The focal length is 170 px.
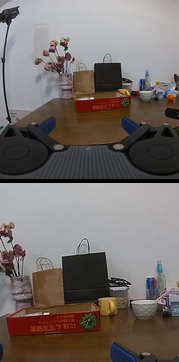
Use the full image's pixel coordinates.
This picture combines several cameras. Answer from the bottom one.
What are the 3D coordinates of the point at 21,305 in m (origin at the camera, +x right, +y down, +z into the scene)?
(-0.410, 0.194, 0.932)

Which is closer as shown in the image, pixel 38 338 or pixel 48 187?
pixel 38 338

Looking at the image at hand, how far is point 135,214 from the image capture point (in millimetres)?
1030

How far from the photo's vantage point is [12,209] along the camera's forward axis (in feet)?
3.536

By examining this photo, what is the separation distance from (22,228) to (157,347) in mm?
1066

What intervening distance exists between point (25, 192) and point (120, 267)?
872 millimetres

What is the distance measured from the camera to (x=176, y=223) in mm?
1013

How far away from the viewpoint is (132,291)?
1015mm

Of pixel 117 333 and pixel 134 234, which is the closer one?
pixel 117 333

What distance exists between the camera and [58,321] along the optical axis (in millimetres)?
520

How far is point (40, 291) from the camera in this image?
0.981 metres

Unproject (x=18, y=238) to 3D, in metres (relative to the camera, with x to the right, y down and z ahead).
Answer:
(-0.477, -0.252, 1.064)

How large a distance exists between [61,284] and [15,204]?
27.98 inches

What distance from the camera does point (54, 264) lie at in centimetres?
104.2

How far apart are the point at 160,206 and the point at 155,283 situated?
0.538m

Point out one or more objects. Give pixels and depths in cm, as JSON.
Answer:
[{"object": "red box", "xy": [53, 323], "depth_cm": 51.9}]

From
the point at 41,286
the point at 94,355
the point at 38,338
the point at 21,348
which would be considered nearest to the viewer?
the point at 94,355

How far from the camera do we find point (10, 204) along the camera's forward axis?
3.547 feet
